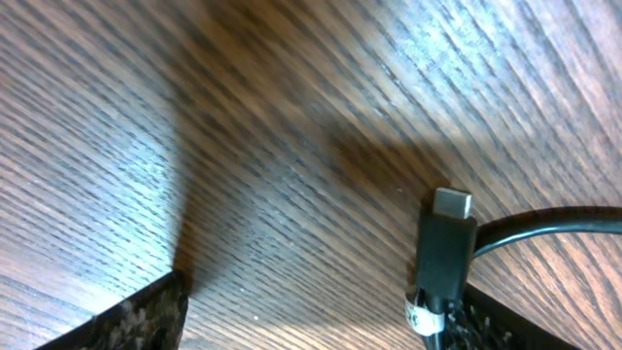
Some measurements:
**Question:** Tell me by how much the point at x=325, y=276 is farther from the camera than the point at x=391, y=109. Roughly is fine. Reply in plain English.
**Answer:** The point at x=325, y=276 is farther by 1 inch.

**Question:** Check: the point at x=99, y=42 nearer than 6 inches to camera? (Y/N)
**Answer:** Y

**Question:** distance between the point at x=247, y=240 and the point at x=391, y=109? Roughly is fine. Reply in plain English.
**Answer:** Around 2 inches.

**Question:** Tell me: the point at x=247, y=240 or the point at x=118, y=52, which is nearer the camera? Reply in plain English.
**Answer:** It looks like the point at x=118, y=52 is nearer.

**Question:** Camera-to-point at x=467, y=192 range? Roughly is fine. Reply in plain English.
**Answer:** It's roughly 3 inches from the lens.

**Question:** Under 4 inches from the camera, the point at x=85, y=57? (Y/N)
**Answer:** Y

